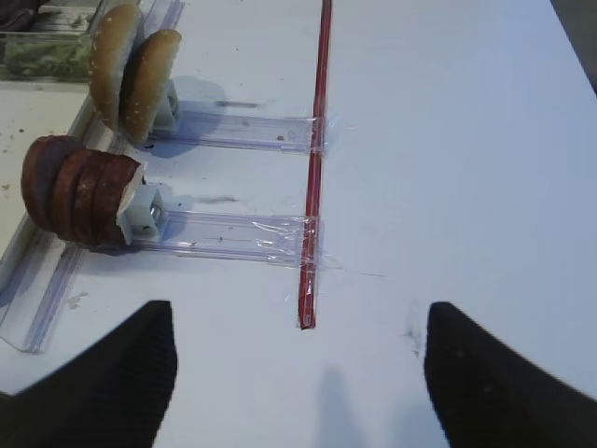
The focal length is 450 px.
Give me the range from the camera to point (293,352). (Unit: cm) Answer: 28.7 cm
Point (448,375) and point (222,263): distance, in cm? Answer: 23.7 cm
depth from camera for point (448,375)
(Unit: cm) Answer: 10.3 cm
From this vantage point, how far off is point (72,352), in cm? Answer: 28.2 cm
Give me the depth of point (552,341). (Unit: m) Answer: 0.298 m
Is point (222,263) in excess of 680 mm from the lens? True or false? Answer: False
